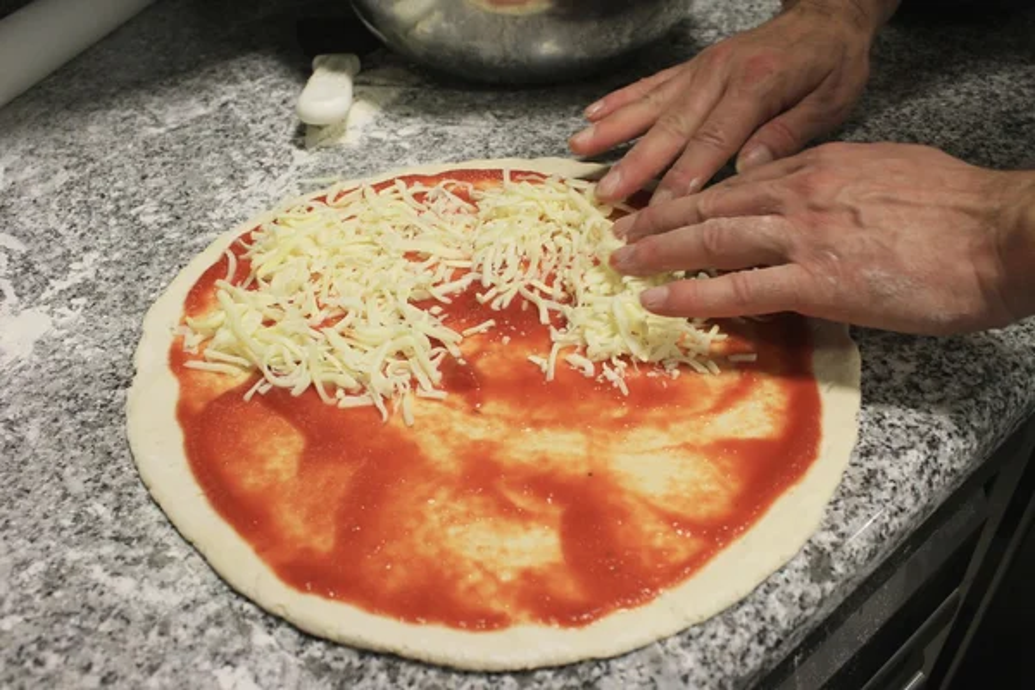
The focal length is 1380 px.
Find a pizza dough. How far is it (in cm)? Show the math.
Location: (506, 640)
Edges: (144, 480), (811, 532)
Apparent span = √((811 − 144)² + (532 − 480)²) = 669 px
Physical span ≈ 31.0 cm
Depth = focal length × physical span ÷ apparent span = 1380 × 31.0 ÷ 669 = 63.9 cm
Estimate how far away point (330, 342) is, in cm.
70.7
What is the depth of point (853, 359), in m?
0.717
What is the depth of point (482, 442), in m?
0.679
